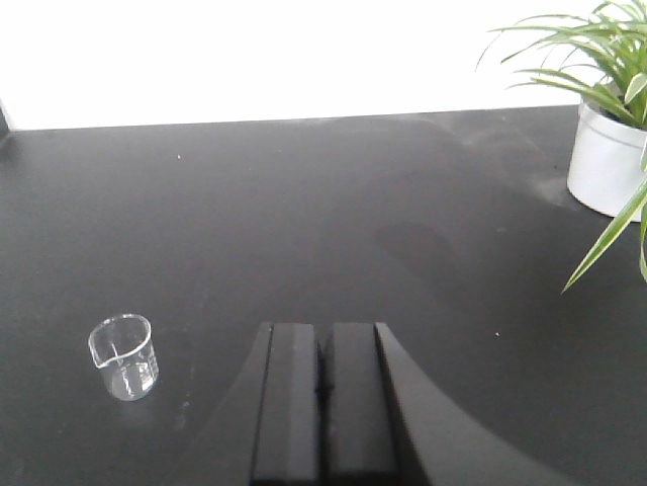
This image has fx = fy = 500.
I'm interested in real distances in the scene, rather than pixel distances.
- est. distance pixel (x=15, y=451) to pixel (x=227, y=55): 624 mm
- est. distance pixel (x=478, y=376) to pixel (x=167, y=49): 660 mm
- est. distance pixel (x=572, y=422) to pixel (x=602, y=291): 182 mm
